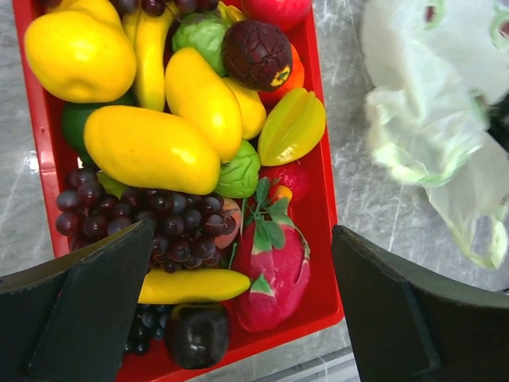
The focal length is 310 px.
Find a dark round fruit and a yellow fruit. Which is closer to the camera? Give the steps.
Dark round fruit: pixel (257, 48), depth ~ 27.6 cm
Yellow fruit: pixel (147, 149), depth ~ 23.6 cm
Depths: 23.6 < 27.6
Answer: yellow fruit
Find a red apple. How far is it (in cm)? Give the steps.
Position in the image: (285, 13)
Edges: (246, 15), (305, 15)
Size in pixels = 305 - 246 = 59 px
Real size ~ 6.4 cm
Depth = focal length * real size / size in pixels = 310 * 6.4 / 59 = 33.6 cm
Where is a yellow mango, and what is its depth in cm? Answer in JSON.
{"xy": [253, 111], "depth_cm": 33.3}
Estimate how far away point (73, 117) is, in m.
0.28
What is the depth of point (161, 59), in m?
0.30
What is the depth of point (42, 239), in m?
0.32
